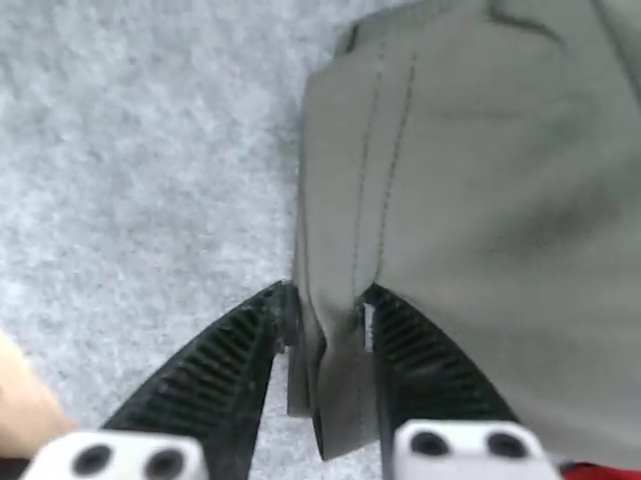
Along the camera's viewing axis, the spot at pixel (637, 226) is 12.4cm out.
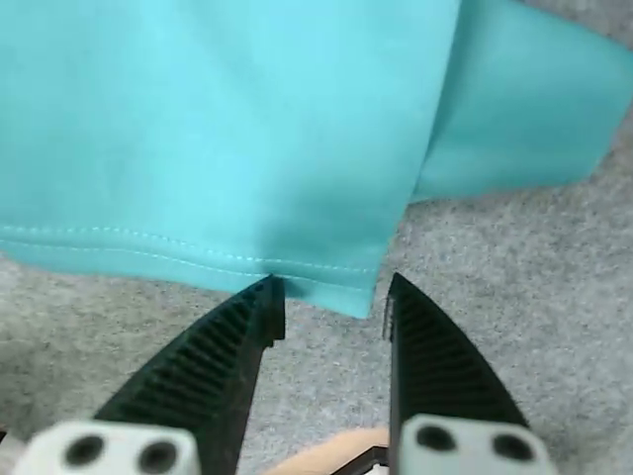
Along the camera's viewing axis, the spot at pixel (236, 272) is 16.0cm out.
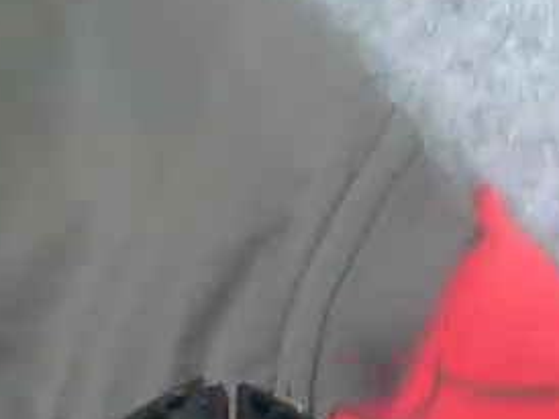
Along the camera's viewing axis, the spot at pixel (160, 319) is 20.3cm out.
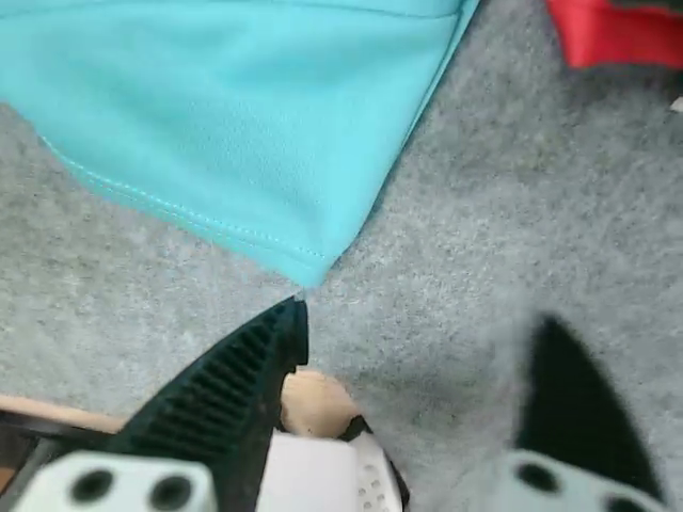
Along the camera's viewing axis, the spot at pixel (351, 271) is 18.1cm out.
